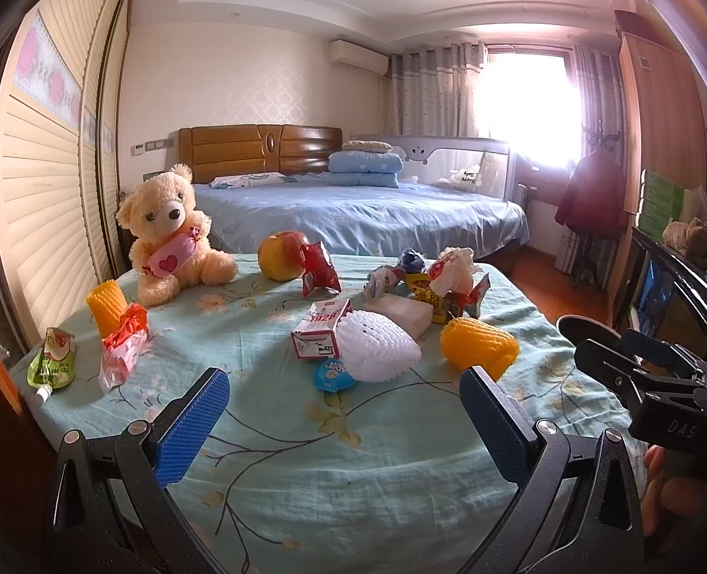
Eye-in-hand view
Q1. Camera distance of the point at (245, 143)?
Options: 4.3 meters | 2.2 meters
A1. 2.2 meters

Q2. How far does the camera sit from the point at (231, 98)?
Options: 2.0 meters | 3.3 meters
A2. 2.0 meters

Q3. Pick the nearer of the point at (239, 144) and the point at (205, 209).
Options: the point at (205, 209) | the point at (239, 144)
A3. the point at (205, 209)

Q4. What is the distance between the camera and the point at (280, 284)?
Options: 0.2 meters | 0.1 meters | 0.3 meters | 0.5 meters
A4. 0.5 meters

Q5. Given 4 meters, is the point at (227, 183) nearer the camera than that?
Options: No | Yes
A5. Yes

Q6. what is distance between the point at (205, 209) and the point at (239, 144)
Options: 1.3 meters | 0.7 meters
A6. 1.3 meters

